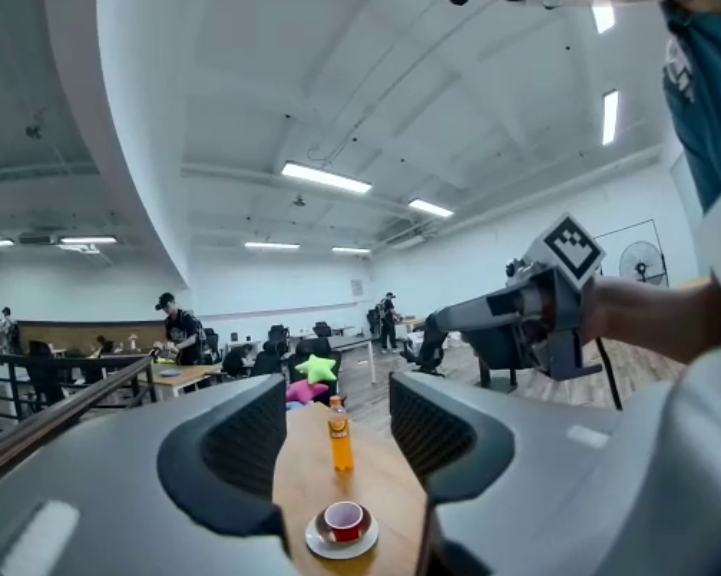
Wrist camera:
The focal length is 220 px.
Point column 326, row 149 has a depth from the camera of 3.0 metres.
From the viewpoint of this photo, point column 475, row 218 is 4.7 metres away.
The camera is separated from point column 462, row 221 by 4.9 metres.
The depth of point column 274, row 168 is 3.1 metres.
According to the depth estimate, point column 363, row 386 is 3.5 metres from the camera.
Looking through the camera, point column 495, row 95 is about 2.2 metres away.
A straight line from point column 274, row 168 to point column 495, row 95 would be 3.6 metres long.
